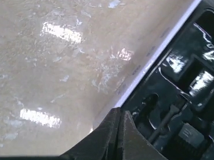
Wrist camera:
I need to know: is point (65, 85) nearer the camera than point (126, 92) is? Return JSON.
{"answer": false}
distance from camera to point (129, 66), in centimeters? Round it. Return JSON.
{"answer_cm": 31}
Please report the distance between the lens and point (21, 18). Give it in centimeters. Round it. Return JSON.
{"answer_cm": 30}
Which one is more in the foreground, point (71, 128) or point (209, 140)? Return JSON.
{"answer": "point (209, 140)"}
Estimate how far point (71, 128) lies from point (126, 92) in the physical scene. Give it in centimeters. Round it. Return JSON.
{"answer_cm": 11}
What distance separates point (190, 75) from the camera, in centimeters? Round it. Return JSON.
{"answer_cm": 26}
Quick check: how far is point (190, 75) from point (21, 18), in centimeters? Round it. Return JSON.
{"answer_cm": 22}
